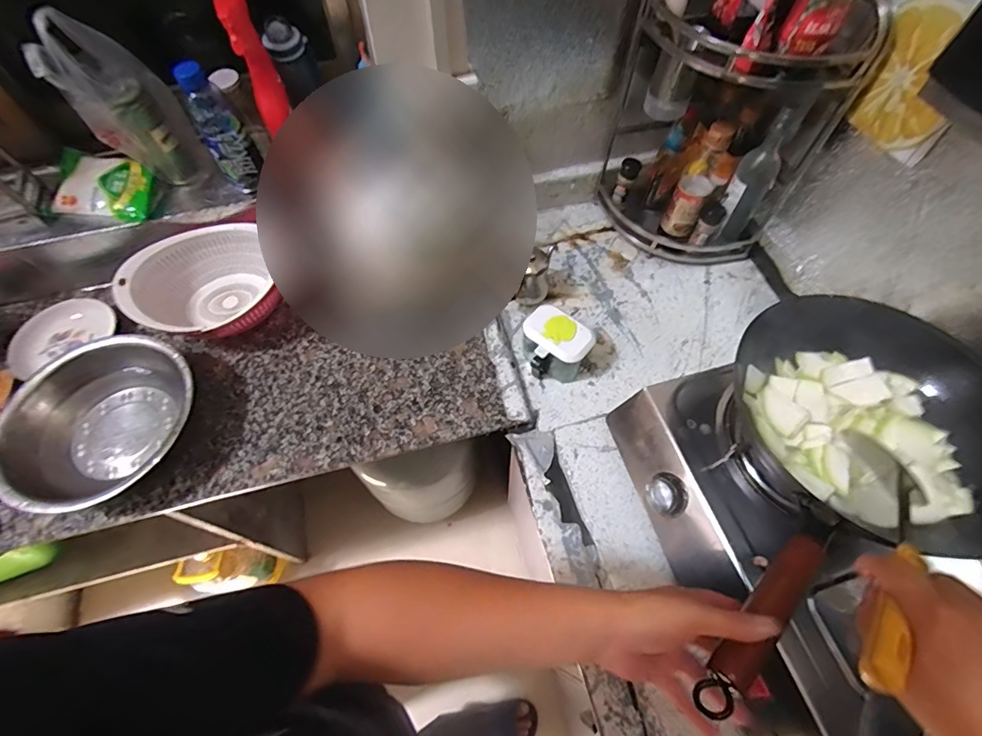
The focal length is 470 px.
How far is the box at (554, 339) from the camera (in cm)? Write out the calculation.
Endpoints: (558, 308), (558, 381)
Physical size ≈ 12.5 cm
Size in pixels = 381 - 308 = 73 px
Distance from the camera = focal length · physical size / size in pixels = 470 · 12.5 / 73 = 80.5 cm
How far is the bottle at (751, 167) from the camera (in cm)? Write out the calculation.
Endpoints: (794, 110), (716, 240)
Physical size ≈ 26.6 cm
Size in pixels = √((794 - 716)² + (240 - 110)²) = 152 px
Distance from the camera = focal length · physical size / size in pixels = 470 · 26.6 / 152 = 82.2 cm
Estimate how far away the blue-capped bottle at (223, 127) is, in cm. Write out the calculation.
Endpoints: (176, 65), (257, 188)
Physical size ≈ 25.2 cm
Size in pixels = √((257 - 176)² + (188 - 65)²) = 147 px
Distance from the camera = focal length · physical size / size in pixels = 470 · 25.2 / 147 = 80.6 cm
